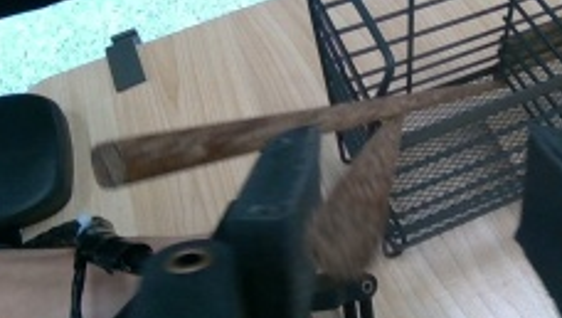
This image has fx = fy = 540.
The surface at [97, 126] — depth? Roughly is fine.
Around 37 centimeters.
How far off is the surface at [425, 228] from the surface at [198, 62]? Roughly is fine.
Around 20 centimeters.
whether the surface at [425, 228] is farther from the viewer than the surface at [282, 193]
Answer yes or no.
Yes.
The surface at [301, 77] and the surface at [459, 215]: which is further from the camera?
The surface at [301, 77].
Which is the closer of the two, the surface at [163, 218] or the surface at [198, 62]?
The surface at [163, 218].
I'm wondering how far the surface at [163, 218] is from the surface at [459, 215]. Roughly is fine.
Around 17 centimeters.
